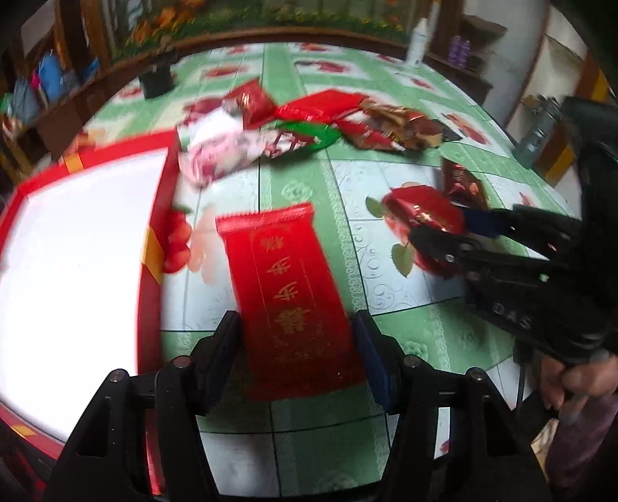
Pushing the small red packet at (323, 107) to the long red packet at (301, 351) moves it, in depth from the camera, closer
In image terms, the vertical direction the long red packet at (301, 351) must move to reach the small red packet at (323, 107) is up.
